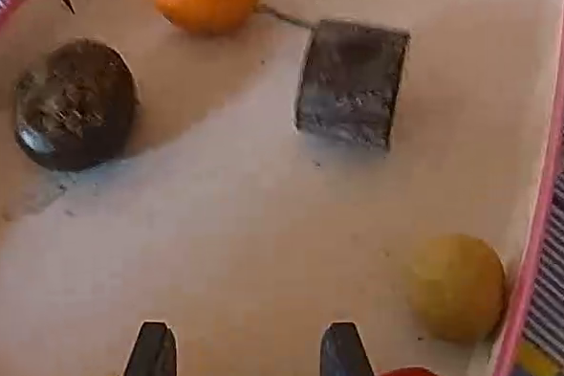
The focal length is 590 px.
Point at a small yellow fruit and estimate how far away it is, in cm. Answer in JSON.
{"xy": [452, 272], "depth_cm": 13.2}
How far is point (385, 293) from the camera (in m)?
0.154
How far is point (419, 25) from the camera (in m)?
0.203
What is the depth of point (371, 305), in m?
0.153
